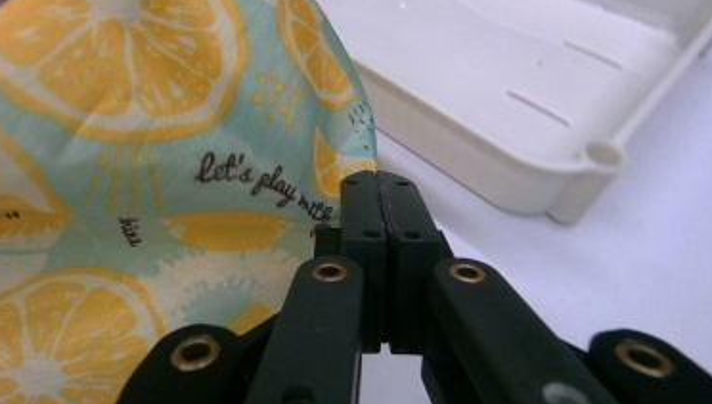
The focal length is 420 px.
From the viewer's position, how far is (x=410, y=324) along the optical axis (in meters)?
0.083

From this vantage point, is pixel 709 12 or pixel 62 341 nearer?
pixel 62 341

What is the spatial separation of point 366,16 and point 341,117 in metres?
0.166

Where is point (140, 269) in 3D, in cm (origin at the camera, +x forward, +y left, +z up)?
(12.4, 6.6, -2.0)

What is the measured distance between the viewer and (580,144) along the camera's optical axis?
20.4 centimetres

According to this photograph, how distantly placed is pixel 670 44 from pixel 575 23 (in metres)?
0.053

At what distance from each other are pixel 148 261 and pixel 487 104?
0.582 ft

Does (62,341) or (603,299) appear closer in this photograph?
(62,341)

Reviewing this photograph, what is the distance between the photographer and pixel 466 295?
2.67 inches

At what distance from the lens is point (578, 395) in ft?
0.161

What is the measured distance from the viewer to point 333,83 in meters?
0.130

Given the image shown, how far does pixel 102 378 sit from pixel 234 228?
5.3cm

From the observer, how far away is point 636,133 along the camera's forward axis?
0.212 metres

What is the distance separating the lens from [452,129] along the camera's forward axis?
0.169m

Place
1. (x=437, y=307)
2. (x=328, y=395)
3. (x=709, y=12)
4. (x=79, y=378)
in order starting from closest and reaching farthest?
(x=328, y=395) → (x=437, y=307) → (x=79, y=378) → (x=709, y=12)

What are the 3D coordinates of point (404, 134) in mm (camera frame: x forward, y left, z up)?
(197, -23, 32)

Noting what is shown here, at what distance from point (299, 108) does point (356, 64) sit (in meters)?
0.074

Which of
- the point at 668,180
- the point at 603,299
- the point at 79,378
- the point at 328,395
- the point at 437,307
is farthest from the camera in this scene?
the point at 668,180

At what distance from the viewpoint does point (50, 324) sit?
11.2cm

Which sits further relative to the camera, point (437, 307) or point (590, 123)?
point (590, 123)

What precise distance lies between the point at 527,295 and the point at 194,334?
0.136 meters

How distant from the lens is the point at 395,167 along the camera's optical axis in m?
0.199

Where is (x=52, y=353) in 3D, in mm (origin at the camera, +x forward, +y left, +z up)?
(108, 81, -40)
